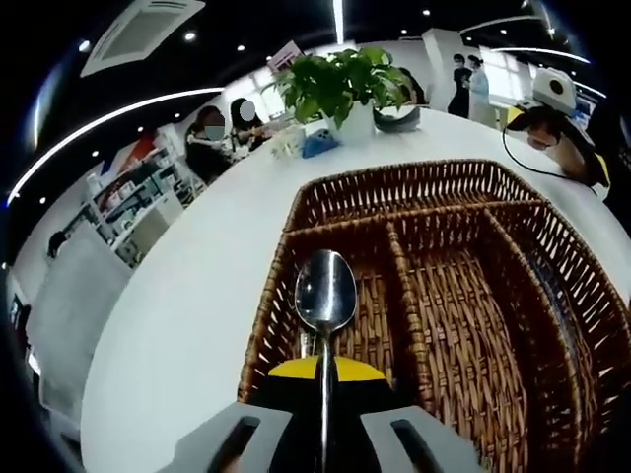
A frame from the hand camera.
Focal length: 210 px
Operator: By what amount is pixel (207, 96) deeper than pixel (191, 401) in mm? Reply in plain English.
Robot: Roughly 3156 mm.
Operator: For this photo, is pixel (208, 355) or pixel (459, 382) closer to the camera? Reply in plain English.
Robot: That's pixel (459, 382).
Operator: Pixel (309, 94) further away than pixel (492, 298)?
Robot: Yep
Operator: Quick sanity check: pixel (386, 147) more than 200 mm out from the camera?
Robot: Yep
